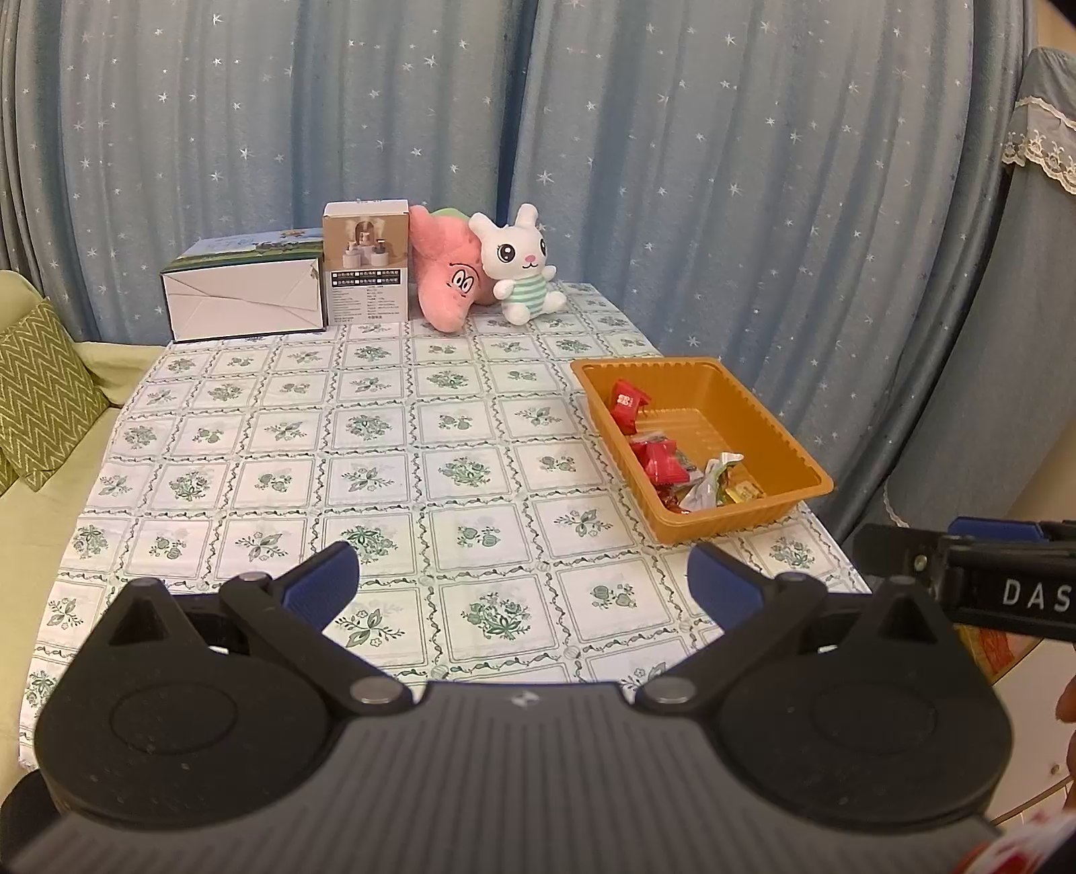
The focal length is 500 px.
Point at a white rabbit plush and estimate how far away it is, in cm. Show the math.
Location: (513, 253)
Edge pixels: (486, 273), (546, 253)
Size in pixels = √((546 - 486)² + (273 - 253)²) = 63 px
Actual size ≈ 10.2 cm
Depth = focal length × actual size / size in pixels = 500 × 10.2 / 63 = 81.0 cm
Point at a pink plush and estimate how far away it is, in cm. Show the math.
Location: (446, 250)
Edge pixels: (415, 271), (481, 261)
Size in pixels = √((481 - 415)² + (271 - 261)²) = 67 px
Actual size ≈ 10.8 cm
Depth = focal length × actual size / size in pixels = 500 × 10.8 / 67 = 80.6 cm
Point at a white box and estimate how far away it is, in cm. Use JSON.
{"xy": [248, 284], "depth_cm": 66.4}
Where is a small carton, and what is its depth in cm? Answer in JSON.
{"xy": [364, 232], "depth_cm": 69.2}
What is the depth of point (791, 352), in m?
1.175
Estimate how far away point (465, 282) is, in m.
0.779
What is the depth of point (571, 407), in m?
0.632
